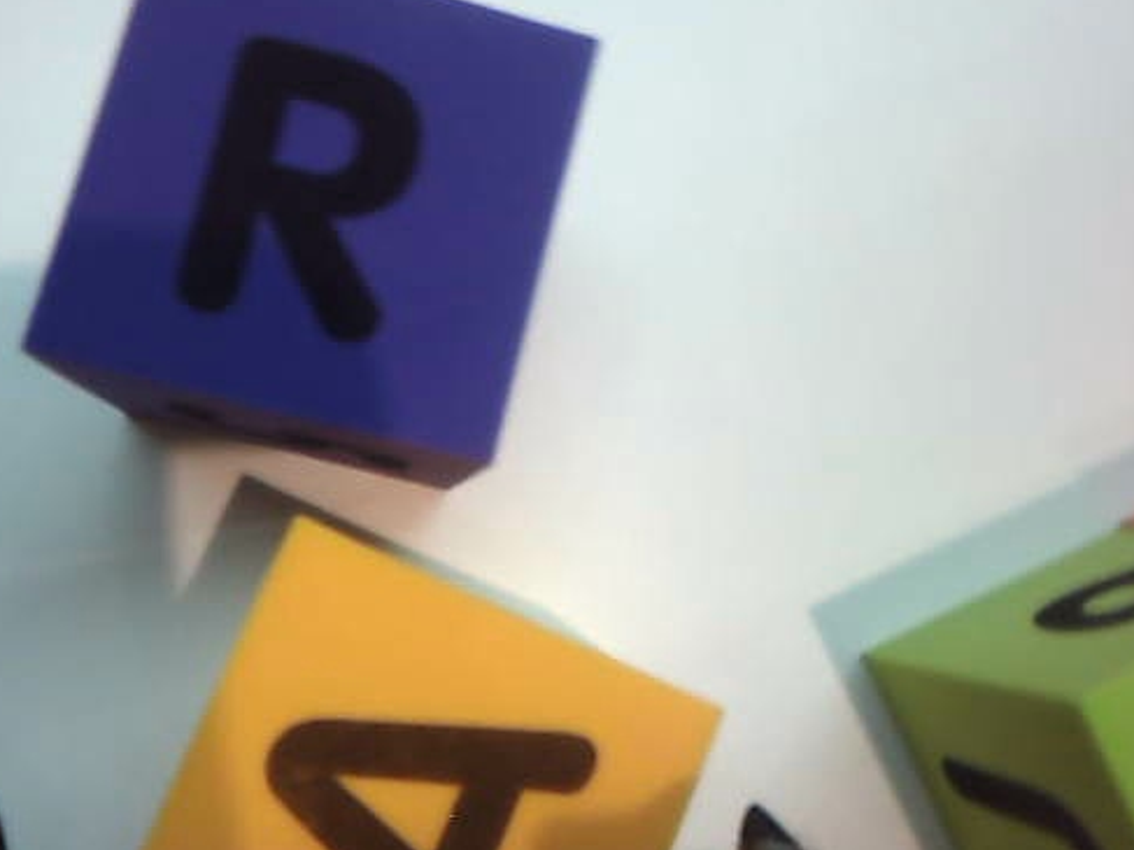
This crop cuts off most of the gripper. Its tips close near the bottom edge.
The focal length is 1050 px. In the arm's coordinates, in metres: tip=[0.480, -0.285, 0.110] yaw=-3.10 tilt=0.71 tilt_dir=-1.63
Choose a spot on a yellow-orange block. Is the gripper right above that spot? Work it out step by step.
Yellow-orange block: pixel (415, 778)
Where the gripper would land: (366, 829)
Error right in the image ~ 0.004 m
Error up in the image ~ 0.005 m
Image right, in the arm's axes = (cos(yaw), sin(yaw)) = (cos(-3.10), sin(-3.10)) = (-0.999, -0.042)
Image up, in the arm's axes = (-sin(yaw), cos(yaw)) = (0.042, -0.999)
Move = error right * image right + error up * image up = 0.004 * (-0.999, -0.042) + 0.005 * (0.042, -0.999) = (-0.004, -0.005) m
Target = tip + move = (0.480, -0.285) + (-0.004, -0.005) = (0.476, -0.290) m
Distance to move = sqrt((-0.004)**2 + (-0.005)**2) = 0.006 m
Lined up (within 0.02 m)? 0.006 < 0.02, so yes
